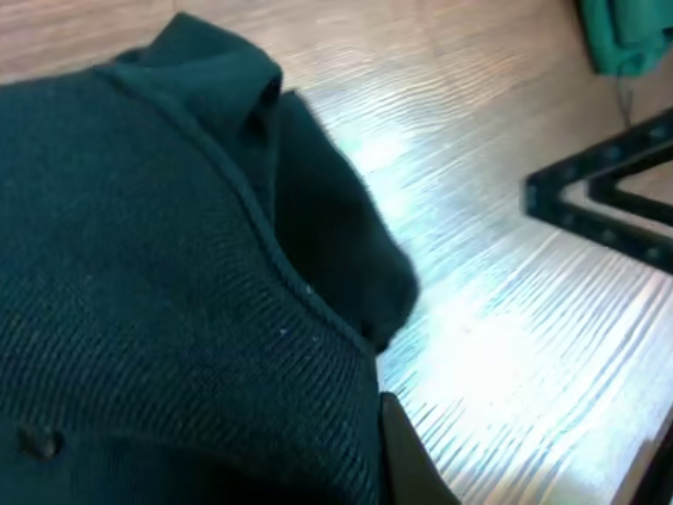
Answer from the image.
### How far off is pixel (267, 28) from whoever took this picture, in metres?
0.259 m.

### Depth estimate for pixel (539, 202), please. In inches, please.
6.4 in.

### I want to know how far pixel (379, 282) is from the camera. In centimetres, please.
23.9 cm.

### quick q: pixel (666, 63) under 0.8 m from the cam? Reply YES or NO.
YES.

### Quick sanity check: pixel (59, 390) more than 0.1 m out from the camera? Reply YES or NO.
NO.

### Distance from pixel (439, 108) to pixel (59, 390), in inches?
11.7 in.

